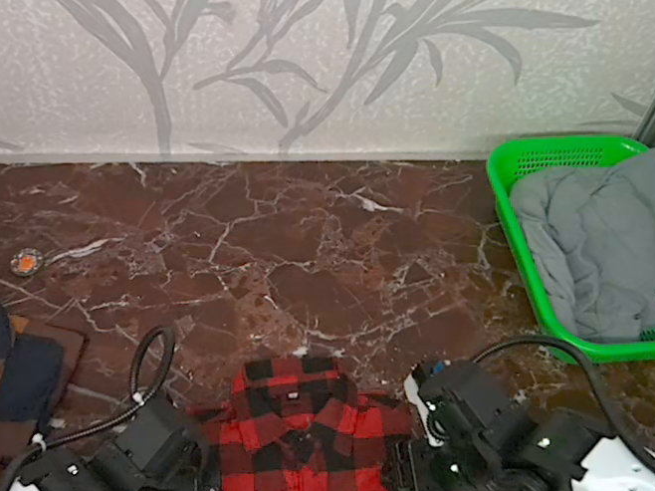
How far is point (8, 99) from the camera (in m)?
1.196
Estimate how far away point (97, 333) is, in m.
1.034
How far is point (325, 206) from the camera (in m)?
1.193
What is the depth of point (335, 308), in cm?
107.5
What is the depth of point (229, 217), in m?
1.173
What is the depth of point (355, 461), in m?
0.871
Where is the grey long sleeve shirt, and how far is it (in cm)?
(628, 247), 109.7 cm
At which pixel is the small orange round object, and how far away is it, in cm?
(24, 262), 110.2 cm
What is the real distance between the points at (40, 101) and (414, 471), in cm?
82.5
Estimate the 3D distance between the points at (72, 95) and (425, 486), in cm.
80.6
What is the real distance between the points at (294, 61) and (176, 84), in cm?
19.2
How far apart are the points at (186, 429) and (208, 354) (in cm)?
35.5
